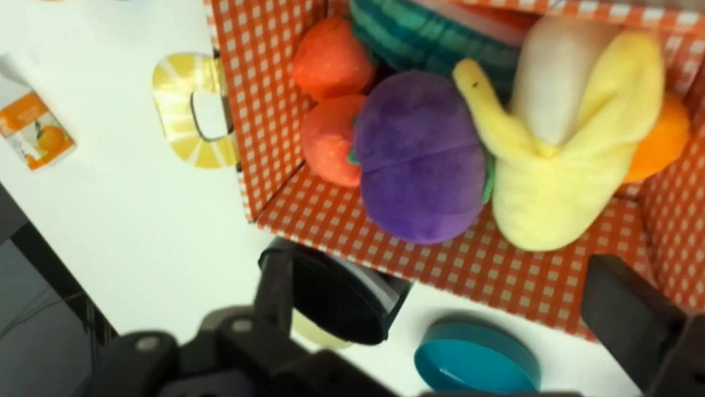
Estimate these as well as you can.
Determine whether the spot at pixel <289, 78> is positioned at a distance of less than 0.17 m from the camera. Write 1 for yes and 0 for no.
0

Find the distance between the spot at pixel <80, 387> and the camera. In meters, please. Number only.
3.045

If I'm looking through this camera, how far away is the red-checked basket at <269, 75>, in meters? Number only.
0.326

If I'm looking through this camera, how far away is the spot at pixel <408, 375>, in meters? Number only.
0.589

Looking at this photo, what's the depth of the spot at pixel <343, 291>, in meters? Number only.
0.430

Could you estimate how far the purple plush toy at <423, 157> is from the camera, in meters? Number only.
0.252

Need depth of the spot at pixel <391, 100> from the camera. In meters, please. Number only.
0.260

